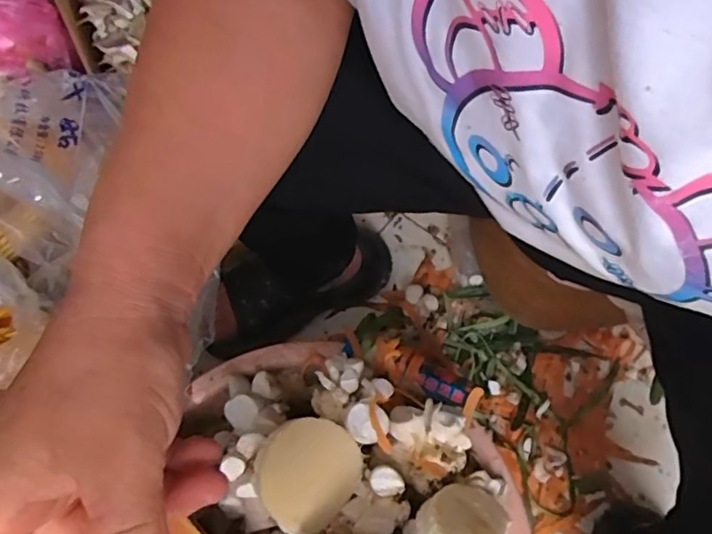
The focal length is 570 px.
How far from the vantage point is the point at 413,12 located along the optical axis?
0.22 m

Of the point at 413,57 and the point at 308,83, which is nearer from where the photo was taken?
the point at 413,57

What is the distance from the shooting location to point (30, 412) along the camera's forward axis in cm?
20.7

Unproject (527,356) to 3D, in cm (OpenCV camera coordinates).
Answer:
(21.4, 11.0, 70.6)

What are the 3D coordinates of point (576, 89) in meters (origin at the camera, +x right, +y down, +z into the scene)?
(0.075, -0.060, 0.189)

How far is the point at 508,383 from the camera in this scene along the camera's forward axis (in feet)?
2.28

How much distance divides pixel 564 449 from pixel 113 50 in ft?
2.25

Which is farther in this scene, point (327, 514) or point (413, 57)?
point (327, 514)

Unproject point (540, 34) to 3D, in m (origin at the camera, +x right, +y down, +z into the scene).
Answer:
(0.062, -0.078, 0.185)

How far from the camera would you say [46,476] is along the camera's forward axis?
21.1 cm

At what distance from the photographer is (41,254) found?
0.53 meters

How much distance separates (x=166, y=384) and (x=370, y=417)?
290mm

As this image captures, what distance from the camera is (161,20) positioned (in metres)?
0.28

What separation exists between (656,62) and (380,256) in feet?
2.00

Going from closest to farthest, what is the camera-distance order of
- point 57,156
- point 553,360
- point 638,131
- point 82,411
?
point 638,131 < point 82,411 < point 57,156 < point 553,360

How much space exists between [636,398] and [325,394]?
0.40 m

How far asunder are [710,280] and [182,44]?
24.6 cm

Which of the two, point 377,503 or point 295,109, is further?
point 377,503

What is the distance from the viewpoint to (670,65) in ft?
0.51

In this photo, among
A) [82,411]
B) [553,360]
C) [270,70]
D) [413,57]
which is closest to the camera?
[82,411]

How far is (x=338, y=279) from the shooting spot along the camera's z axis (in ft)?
2.46

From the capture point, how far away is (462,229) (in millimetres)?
786

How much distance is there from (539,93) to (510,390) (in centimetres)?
55.2
